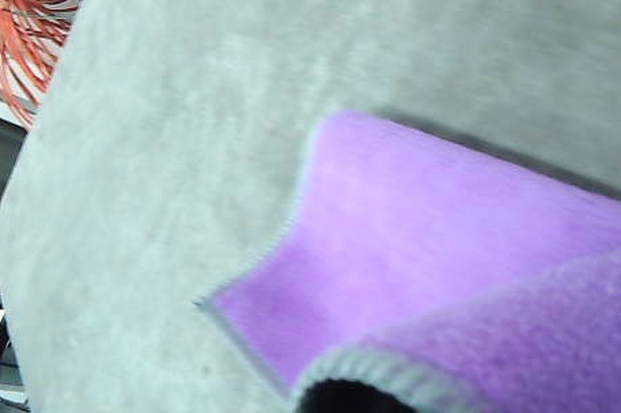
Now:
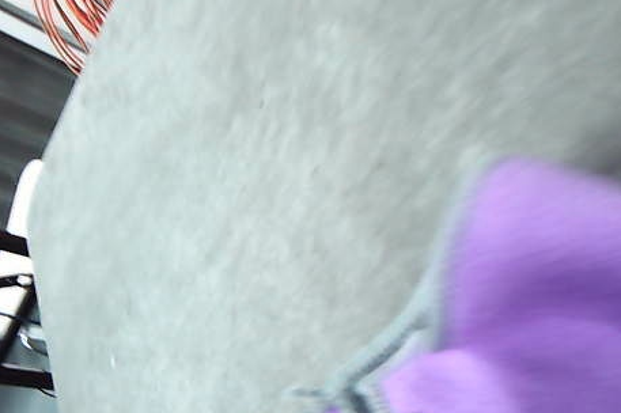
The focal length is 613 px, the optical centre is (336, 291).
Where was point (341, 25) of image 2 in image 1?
[241, 37]
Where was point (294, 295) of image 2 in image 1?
[215, 245]
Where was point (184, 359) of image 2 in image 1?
[133, 320]
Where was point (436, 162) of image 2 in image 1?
[309, 122]
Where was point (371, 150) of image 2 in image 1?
[266, 123]
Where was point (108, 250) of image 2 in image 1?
[66, 254]
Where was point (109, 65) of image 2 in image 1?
[61, 103]
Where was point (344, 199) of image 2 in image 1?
[248, 164]
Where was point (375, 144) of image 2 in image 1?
[268, 119]
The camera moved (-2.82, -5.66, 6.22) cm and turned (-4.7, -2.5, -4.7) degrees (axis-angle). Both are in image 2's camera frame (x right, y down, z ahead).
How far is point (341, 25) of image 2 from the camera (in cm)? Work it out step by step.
In image 1: (241, 37)
Lens distortion: small
Without the rotation = (241, 37) rotated by (4.7, 2.5, 4.7) degrees = (289, -29)
Parallax in y = -29 − 25 = -54 px
Pixels from centre = -29 − 291 = -320 px
Depth = (focal length × move down − pixels from centre × move ahead) ÷ parallax = (613 × (-5.66) − (-320) × 6.22) ÷ (-54) = (-3469.58 − (-1990.4)) ÷ (-54) = -1479.18 ÷ (-54) = 27.4 cm
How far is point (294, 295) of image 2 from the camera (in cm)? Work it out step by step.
In image 1: (215, 245)
Lens distortion: small
Without the rotation = (215, 245) rotated by (4.7, 2.5, 4.7) degrees = (248, 186)
Parallax in y = 186 − 295 = -109 px
Pixels from centre = 186 − 291 = -105 px
Depth = (focal length × move down − pixels from centre × move ahead) ÷ parallax = (613 × (-5.66) − (-105) × 6.22) ÷ (-109) = (-3469.58 − (-653.1)) ÷ (-109) = -2816.48 ÷ (-109) = 25.8 cm
